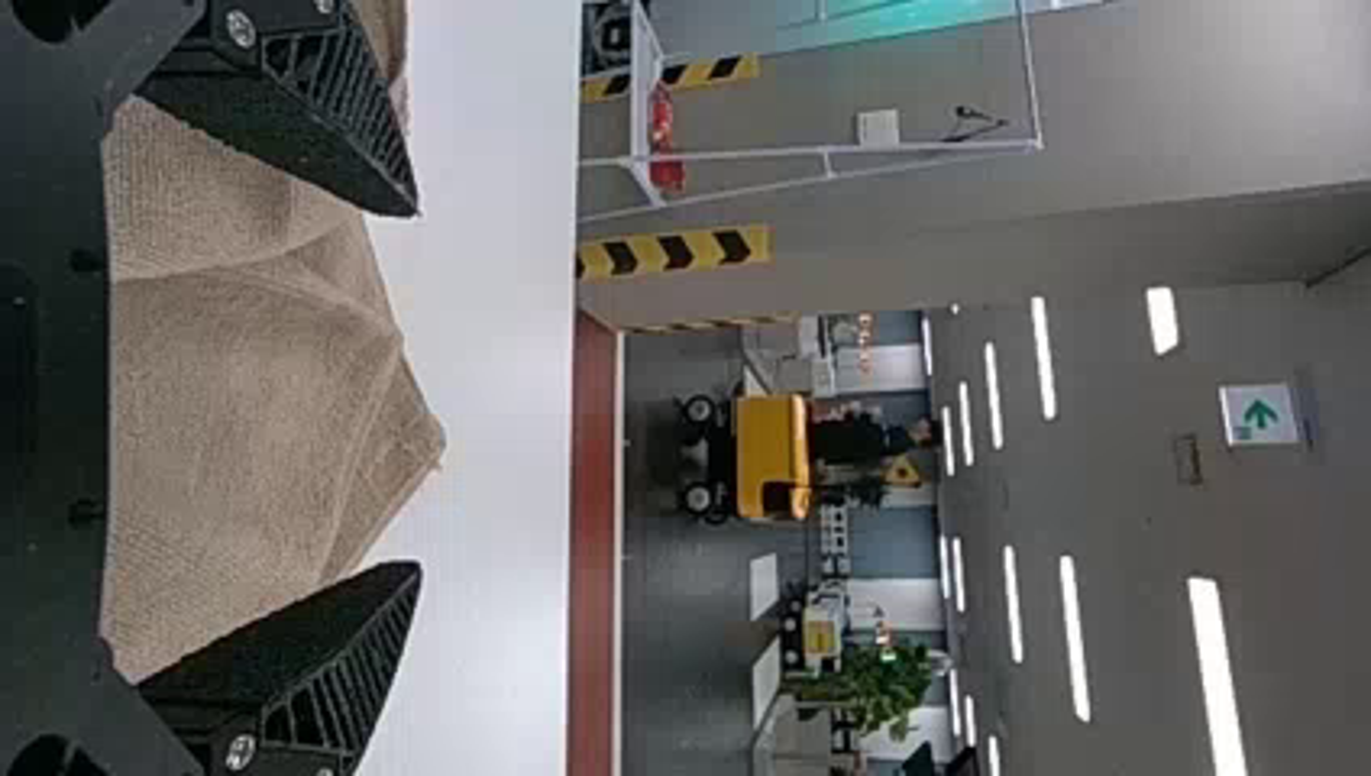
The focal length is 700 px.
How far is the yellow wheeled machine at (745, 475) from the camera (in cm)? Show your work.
Actual size ≈ 71.4 cm
Endpoints: (745, 399), (745, 518)
Apparent size = 518 - 399 = 119 px
Depth = focal length * actual size / apparent size = 700 * 71.4 / 119 = 420.0 cm
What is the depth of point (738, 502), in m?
4.141
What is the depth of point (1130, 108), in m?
2.043
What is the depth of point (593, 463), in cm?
282.4
